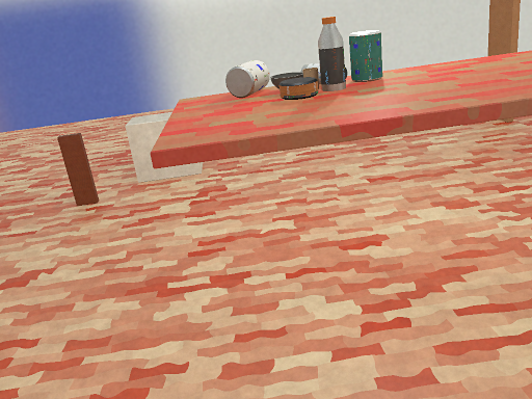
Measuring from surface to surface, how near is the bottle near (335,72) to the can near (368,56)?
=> roughly 2 inches
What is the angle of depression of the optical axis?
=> roughly 21 deg
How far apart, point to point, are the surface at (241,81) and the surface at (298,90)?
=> roughly 7 inches
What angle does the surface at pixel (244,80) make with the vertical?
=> roughly 0 deg
